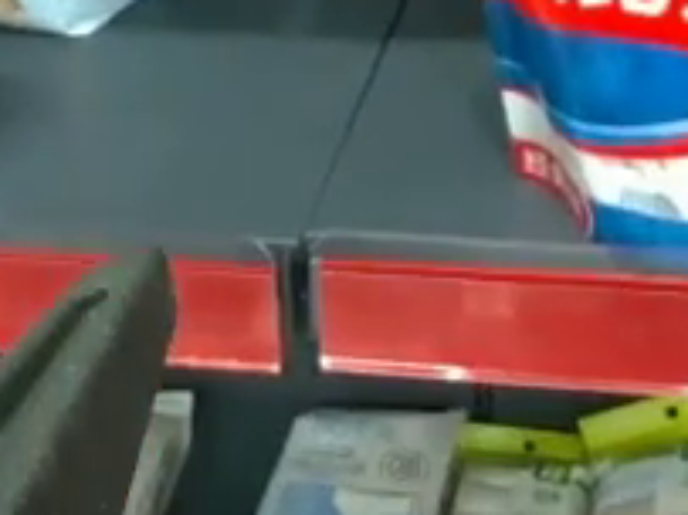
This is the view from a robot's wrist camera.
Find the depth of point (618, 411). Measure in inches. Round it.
30 inches

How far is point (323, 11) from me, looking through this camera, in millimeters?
517 millimeters

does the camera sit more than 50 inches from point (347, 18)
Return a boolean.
false

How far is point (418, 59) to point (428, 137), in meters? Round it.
0.06 meters

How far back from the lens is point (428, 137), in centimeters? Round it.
43 centimeters

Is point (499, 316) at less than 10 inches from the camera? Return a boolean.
false

